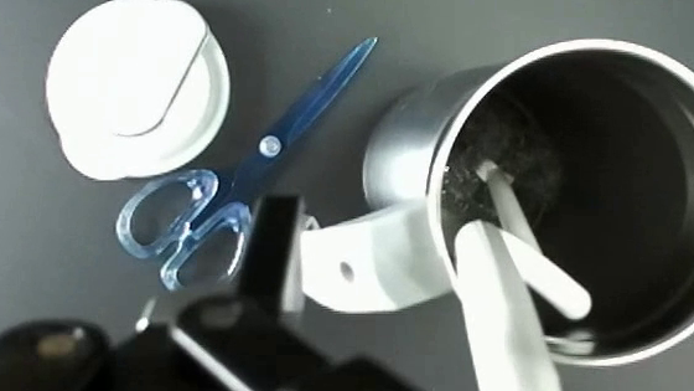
Q1. How far back from the lens is the spot at (92, 310), in mm? Leave out the unit.
A1. 466

Q2. Distance of the spot at (368, 106) from the lens, in mm? Leave out the unit.
A2. 464

Q3. What depth does the camera see the spot at (233, 227) at, in mm? Leave out the unit.
A3. 462

Q4. 300 millimeters: is the spot at (26, 152) farther than that from the camera? (yes/no)
A4. Yes.

Q5. The spot at (295, 32): less than 1000 millimeters from camera? (yes/no)
A5. Yes.

